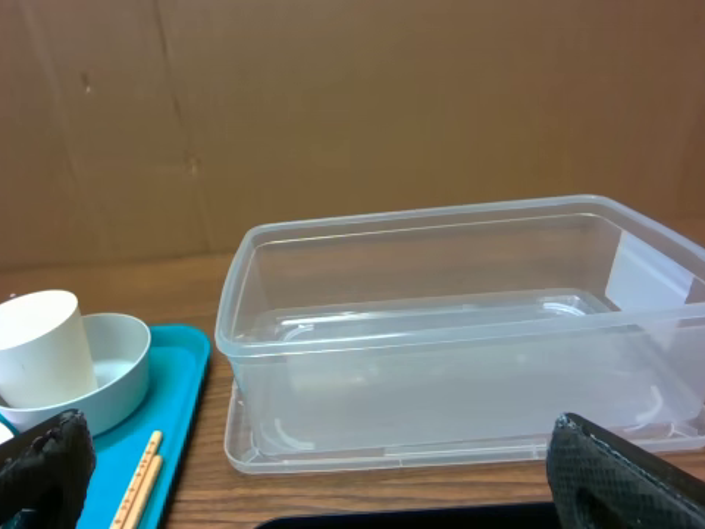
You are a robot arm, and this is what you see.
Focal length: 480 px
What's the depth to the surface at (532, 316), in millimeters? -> It's about 456 mm away.
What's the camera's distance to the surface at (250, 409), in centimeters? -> I'd estimate 29.8 cm.
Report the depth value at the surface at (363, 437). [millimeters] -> Close to 320 mm.
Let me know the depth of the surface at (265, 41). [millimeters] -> It's 526 mm away.
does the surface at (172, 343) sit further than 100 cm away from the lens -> No.
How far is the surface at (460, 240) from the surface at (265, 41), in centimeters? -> Roughly 31.2 cm in a straight line.
